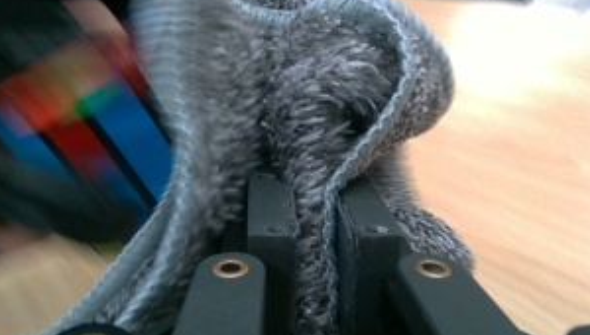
Operator: Find the depth of pixel [313, 211].
Robot: About 91 millimetres.
Operator: Which one is more distant from the lens: pixel [561, 97] or pixel [372, 40]?
Robot: Pixel [561, 97].
Operator: Which one is more in the foreground, pixel [421, 268] or pixel [301, 164]?
Robot: Pixel [421, 268].
Operator: Compute the depth of pixel [229, 136] in camera coordinates.
Robot: About 101 millimetres.
Operator: How far off is pixel [435, 66] from whoever took this picture?
Robot: About 102 millimetres.
